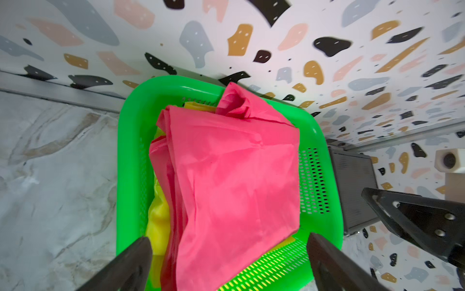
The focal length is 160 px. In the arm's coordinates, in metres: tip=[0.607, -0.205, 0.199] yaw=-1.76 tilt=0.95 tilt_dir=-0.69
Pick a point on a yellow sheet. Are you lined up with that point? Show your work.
Yellow sheet: pixel (157, 216)
Going straight down, the gripper lands at: (186, 229)
Offset right in the image ≈ -0.017 m
Offset up in the image ≈ 0.010 m
Image right, in the arm's axes = (cos(yaw), sin(yaw)) = (cos(-1.76), sin(-1.76)) = (-0.188, -0.982)
Image up, in the arm's axes = (-sin(yaw), cos(yaw)) = (0.982, -0.188)
Move = offset right × image right + offset up × image up = -0.017 × (-0.188, -0.982) + 0.010 × (0.982, -0.188) = (0.013, 0.015) m
Target = tip + move = (0.607, -0.205) + (0.013, 0.015) = (0.620, -0.190) m
Distance to move = √(0.013² + 0.015²) = 0.01985 m
Lined up (within 0.02 m)? 0.01985 < 0.02, so yes
